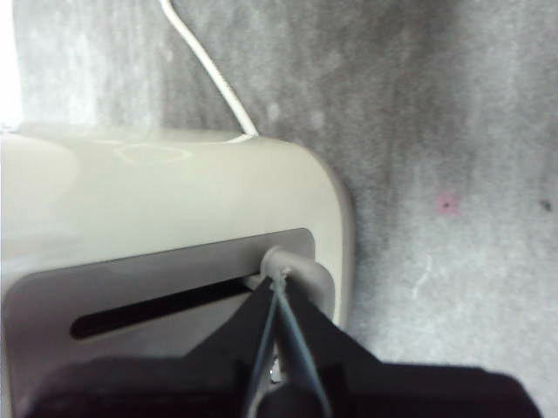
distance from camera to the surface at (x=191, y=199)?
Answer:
5.2 in
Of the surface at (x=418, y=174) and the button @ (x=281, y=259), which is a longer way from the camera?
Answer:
the surface at (x=418, y=174)
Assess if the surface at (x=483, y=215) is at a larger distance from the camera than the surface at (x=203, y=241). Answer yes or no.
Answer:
yes
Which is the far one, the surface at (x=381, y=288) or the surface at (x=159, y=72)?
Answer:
the surface at (x=159, y=72)
